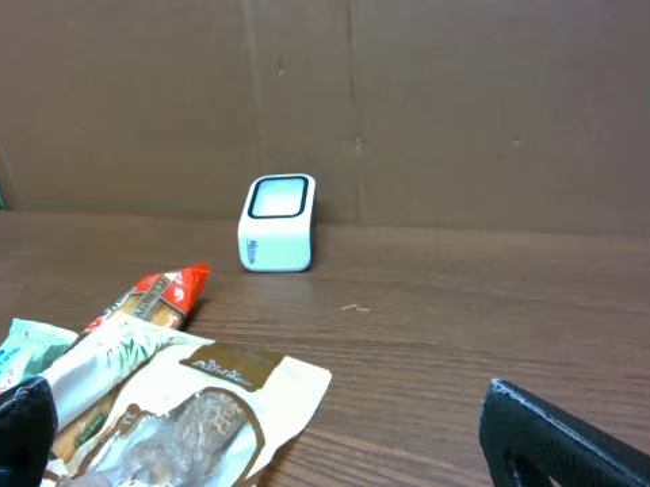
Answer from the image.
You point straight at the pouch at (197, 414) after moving 50 mm left and 169 mm down.
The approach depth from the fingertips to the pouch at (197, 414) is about 159 mm.
